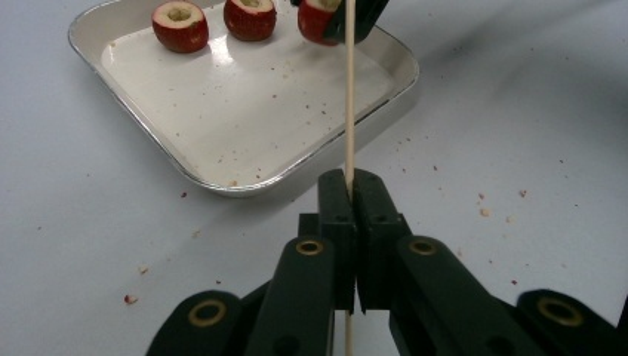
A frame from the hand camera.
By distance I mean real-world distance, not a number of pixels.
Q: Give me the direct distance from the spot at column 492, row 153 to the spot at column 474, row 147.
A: 1.1 cm
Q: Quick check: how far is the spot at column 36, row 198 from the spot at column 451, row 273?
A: 15.9 cm
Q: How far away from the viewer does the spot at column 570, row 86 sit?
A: 23.0 cm
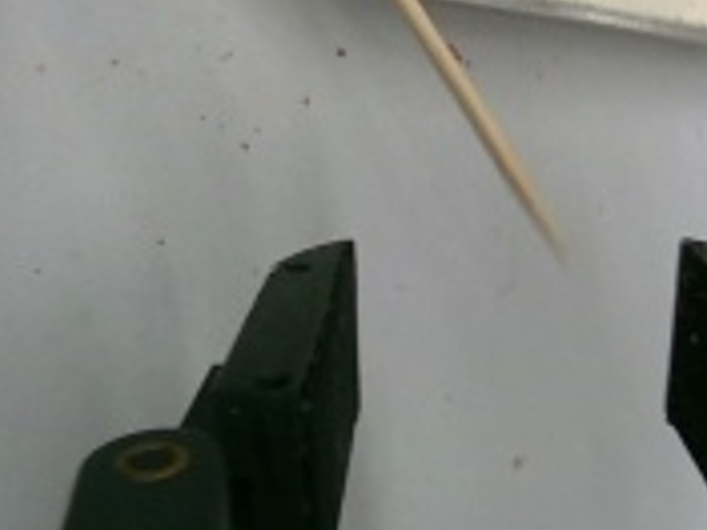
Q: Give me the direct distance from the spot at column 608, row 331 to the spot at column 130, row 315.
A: 9.9 cm
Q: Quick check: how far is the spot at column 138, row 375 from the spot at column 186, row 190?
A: 2.9 cm
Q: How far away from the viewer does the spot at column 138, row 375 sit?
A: 13.2 cm
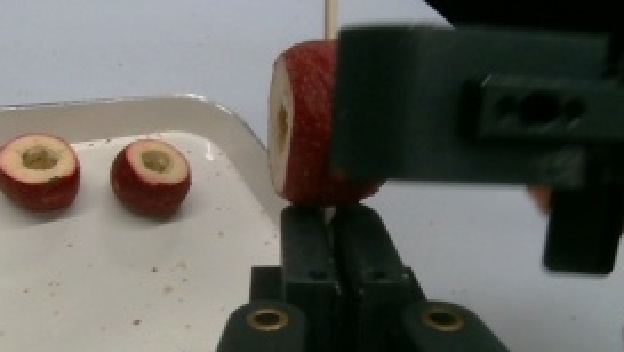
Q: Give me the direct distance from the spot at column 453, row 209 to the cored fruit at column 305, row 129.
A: 21.9 cm
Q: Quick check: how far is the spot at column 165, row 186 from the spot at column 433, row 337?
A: 14.4 cm
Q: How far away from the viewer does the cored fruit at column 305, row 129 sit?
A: 8.7 cm
